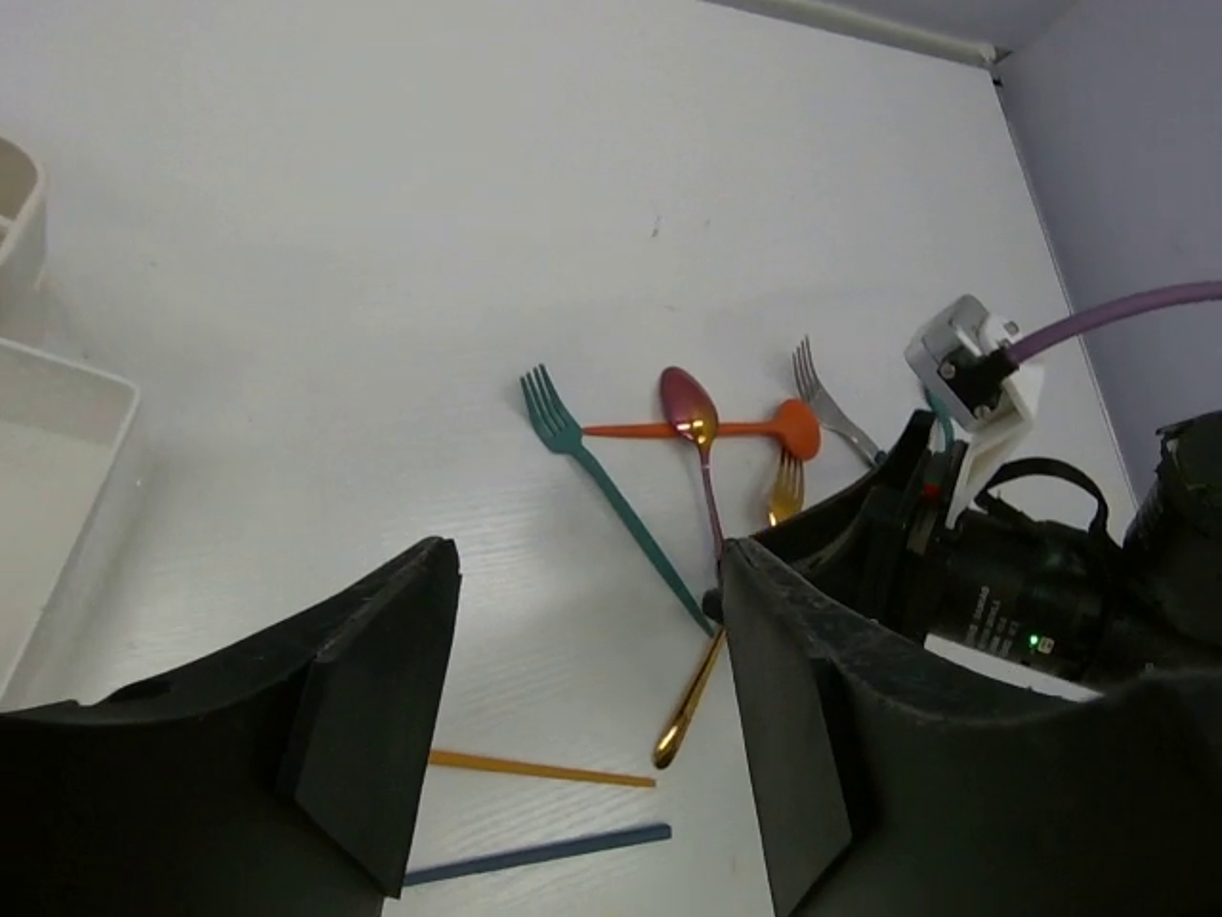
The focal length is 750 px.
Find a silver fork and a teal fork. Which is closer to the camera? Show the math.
Silver fork: at (833, 419), depth ≈ 50.2 cm
Teal fork: at (554, 421), depth ≈ 40.1 cm
Depths: 40.1 < 50.2
Closer to the camera: teal fork
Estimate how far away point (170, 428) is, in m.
0.315
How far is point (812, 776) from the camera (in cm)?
8.4
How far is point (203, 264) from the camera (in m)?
0.336
